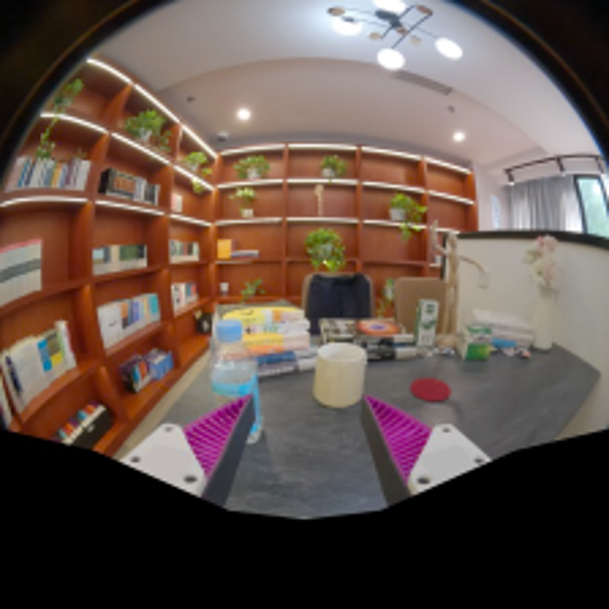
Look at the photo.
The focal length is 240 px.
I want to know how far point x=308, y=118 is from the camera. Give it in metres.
1.87 metres
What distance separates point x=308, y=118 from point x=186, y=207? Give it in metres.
1.61 metres
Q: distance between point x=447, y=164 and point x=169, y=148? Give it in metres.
3.01 metres
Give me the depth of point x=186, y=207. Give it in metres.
2.20 metres
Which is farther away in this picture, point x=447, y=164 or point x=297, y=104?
point x=447, y=164
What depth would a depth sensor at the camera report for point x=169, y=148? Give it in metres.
1.41 metres
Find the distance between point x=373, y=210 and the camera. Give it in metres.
2.48 metres
